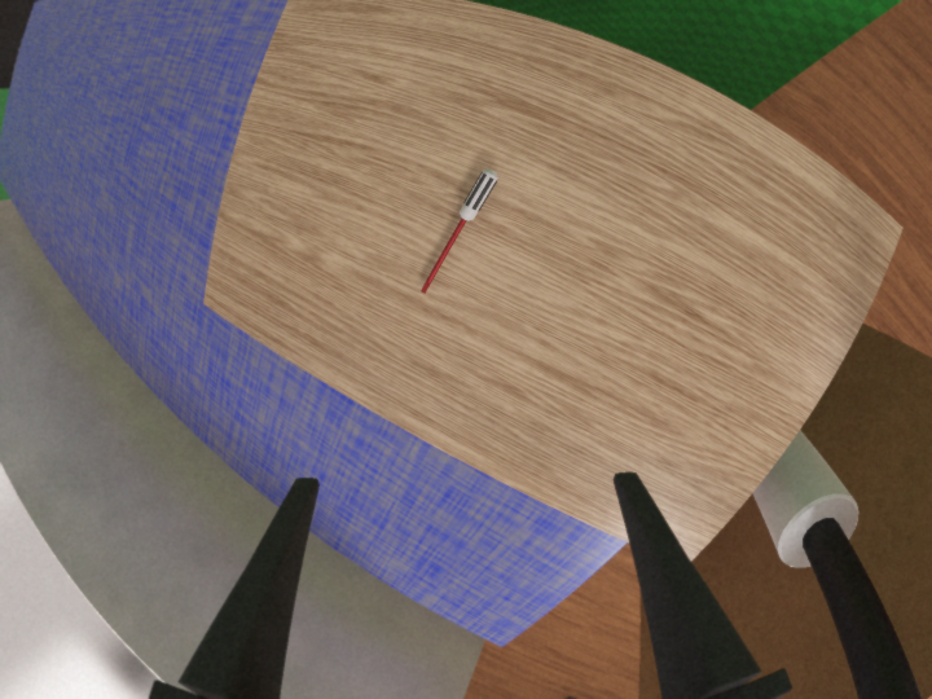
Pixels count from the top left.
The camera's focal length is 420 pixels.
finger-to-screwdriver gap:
9 in.
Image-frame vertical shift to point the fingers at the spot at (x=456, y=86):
Up.
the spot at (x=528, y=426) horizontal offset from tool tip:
2 in right.
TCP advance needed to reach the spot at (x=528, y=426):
7 in.
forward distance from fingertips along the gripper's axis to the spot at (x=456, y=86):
10 in.
